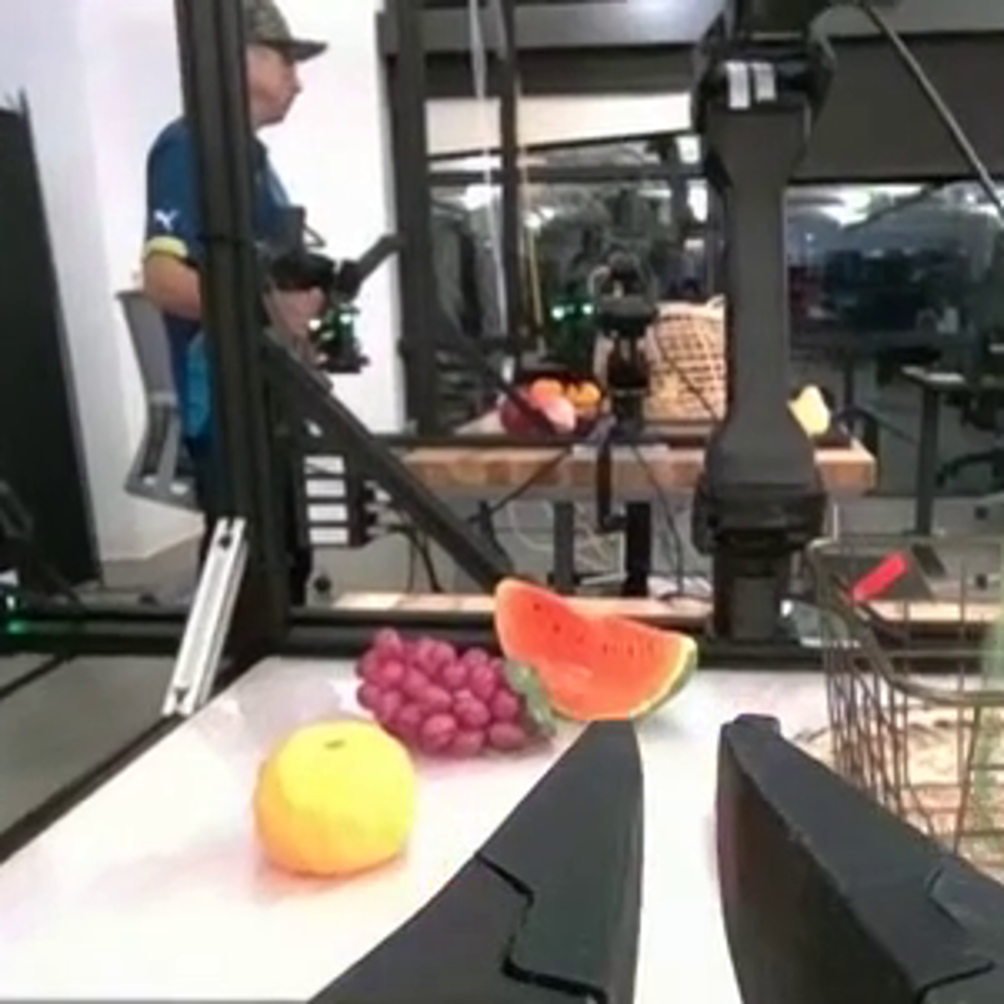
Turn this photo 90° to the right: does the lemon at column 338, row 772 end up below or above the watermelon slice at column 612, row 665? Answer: above
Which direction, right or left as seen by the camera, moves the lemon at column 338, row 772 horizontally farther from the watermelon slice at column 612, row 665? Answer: left
